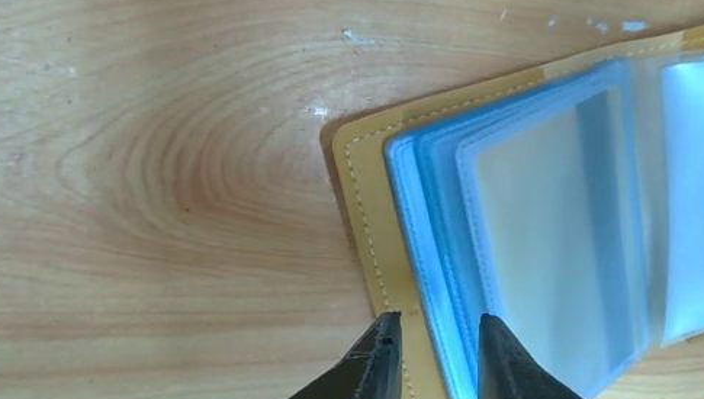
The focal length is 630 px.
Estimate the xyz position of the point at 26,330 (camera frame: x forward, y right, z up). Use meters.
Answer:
(0.142, -0.068, -0.028)

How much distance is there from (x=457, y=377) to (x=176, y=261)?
0.080m

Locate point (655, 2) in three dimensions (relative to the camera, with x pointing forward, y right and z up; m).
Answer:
(0.168, 0.084, 0.055)

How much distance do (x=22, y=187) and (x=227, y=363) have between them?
5.9 centimetres

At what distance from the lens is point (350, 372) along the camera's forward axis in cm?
10.4

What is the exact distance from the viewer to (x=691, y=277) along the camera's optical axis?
0.601 ft

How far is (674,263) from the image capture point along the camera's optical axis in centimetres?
17.9

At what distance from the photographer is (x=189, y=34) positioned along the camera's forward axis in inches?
5.39

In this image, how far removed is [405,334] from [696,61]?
10.8 cm

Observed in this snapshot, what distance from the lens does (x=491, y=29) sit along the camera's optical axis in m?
0.156

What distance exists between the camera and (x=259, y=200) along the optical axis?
0.491 ft

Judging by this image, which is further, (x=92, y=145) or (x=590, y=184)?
(x=590, y=184)

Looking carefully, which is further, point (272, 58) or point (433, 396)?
point (433, 396)

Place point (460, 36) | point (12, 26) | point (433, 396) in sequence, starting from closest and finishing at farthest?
point (12, 26)
point (460, 36)
point (433, 396)

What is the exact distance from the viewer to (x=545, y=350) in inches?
6.45

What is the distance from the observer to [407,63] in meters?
0.152

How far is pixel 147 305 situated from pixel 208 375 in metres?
0.023

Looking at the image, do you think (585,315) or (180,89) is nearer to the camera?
(180,89)

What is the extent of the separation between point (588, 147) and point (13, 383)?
147 millimetres

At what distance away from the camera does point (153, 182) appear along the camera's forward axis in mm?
142

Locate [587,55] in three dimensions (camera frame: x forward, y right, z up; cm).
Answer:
(16.4, 6.3, 3.9)

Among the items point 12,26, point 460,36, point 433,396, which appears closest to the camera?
point 12,26
